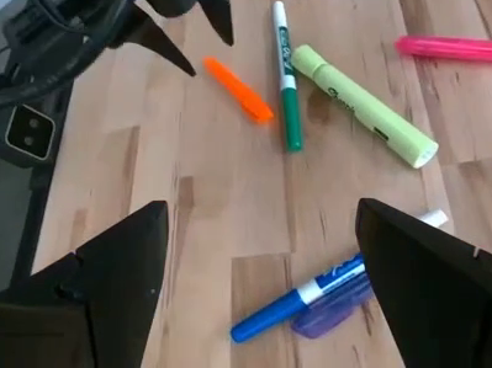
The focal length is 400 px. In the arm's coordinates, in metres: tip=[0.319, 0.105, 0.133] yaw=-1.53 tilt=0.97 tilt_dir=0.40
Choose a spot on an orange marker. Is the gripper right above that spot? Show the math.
Orange marker: pixel (255, 107)
Where the gripper would land: (368, 297)
Error right in the image ≈ -0.056 m
Error up in the image ≈ 0.134 m
Image right, in the arm's axes = (cos(yaw), sin(yaw)) = (cos(-1.53), sin(-1.53)) = (0.041, -0.999)
Image up, in the arm's axes = (-sin(yaw), cos(yaw)) = (0.999, 0.041)
Move = error right * image right + error up * image up = -0.056 * (0.041, -0.999) + 0.134 * (0.999, 0.041) = (0.132, 0.061) m
Goal = tip + move = (0.319, 0.105) + (0.132, 0.061) = (0.451, 0.166) m
Distance to move = sqrt(0.132^2 + 0.061^2) = 0.145 m
Lined up (within 0.02 m)? 0.145 >= 0.02, so no
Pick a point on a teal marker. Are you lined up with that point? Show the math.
Teal marker: pixel (291, 116)
Where the gripper would land: (368, 297)
Error right in the image ≈ -0.029 m
Error up in the image ≈ 0.118 m
Image right, in the arm's axes = (cos(yaw), sin(yaw)) = (cos(-1.53), sin(-1.53)) = (0.041, -0.999)
Image up, in the arm's axes = (-sin(yaw), cos(yaw)) = (0.999, 0.041)
Move = error right * image right + error up * image up = -0.029 * (0.041, -0.999) + 0.118 * (0.999, 0.041) = (0.117, 0.034) m
Goal = tip + move = (0.319, 0.105) + (0.117, 0.034) = (0.436, 0.139) m
Distance to move = sqrt(0.117^2 + 0.034^2) = 0.122 m
Lined up (within 0.02 m)? 0.122 >= 0.02, so no
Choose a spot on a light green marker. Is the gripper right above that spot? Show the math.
Light green marker: pixel (414, 147)
Where the gripper would land: (368, 297)
Error right in the image ≈ 0.041 m
Error up in the image ≈ 0.075 m
Image right, in the arm's axes = (cos(yaw), sin(yaw)) = (cos(-1.53), sin(-1.53)) = (0.041, -0.999)
Image up, in the arm's axes = (-sin(yaw), cos(yaw)) = (0.999, 0.041)
Move = error right * image right + error up * image up = 0.041 * (0.041, -0.999) + 0.075 * (0.999, 0.041) = (0.077, -0.038) m
Goal = tip + move = (0.319, 0.105) + (0.077, -0.038) = (0.396, 0.067) m
Distance to move = sqrt(0.077^2 + (-0.038)^2) = 0.086 m
Lined up (within 0.02 m)? 0.086 >= 0.02, so no
